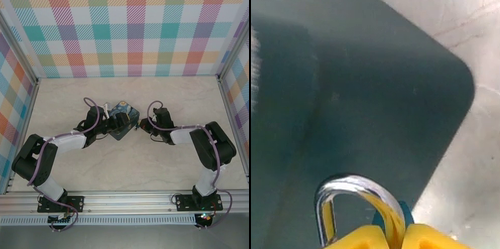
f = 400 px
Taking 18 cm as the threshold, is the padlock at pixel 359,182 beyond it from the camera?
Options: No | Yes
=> No
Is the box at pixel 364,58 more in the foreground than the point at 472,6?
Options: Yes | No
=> Yes
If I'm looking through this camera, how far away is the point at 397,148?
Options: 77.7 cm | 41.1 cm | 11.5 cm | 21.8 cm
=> 11.5 cm
